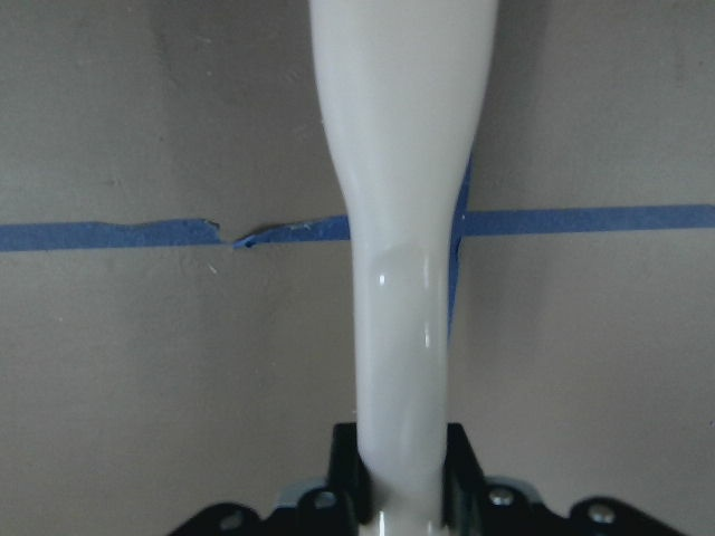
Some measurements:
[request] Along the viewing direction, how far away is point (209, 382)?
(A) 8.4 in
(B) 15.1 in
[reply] A
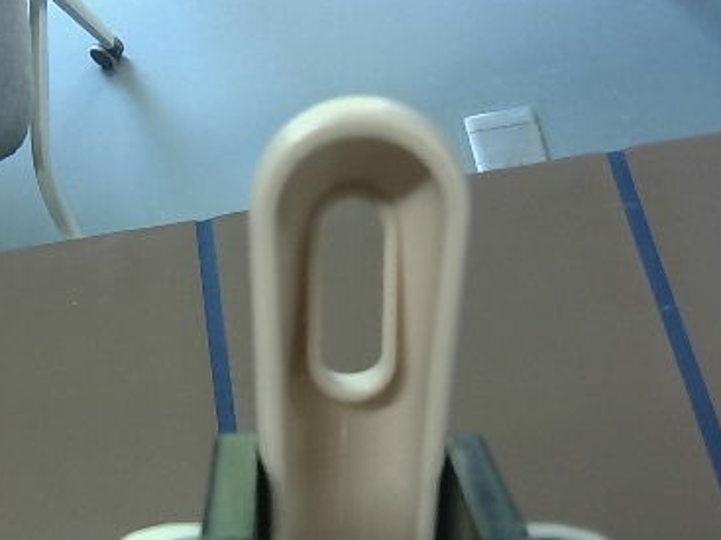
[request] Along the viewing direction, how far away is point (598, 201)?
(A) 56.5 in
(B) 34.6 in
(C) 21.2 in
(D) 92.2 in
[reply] C
